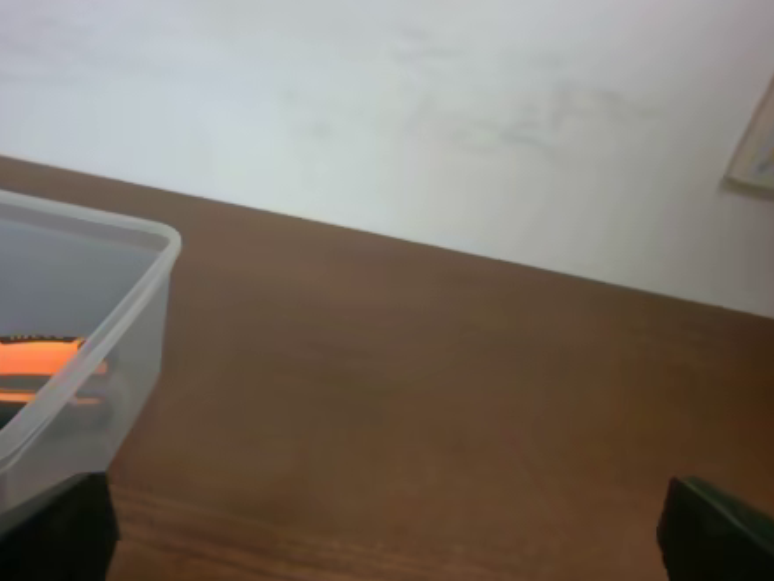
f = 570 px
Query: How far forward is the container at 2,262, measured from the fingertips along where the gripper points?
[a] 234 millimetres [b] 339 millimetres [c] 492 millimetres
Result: [a] 234 millimetres
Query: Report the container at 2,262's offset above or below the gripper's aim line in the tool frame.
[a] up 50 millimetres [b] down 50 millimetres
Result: [b] down 50 millimetres
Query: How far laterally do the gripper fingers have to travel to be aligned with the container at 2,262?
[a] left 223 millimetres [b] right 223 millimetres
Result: [a] left 223 millimetres
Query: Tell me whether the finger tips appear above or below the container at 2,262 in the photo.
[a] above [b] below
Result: [b] below
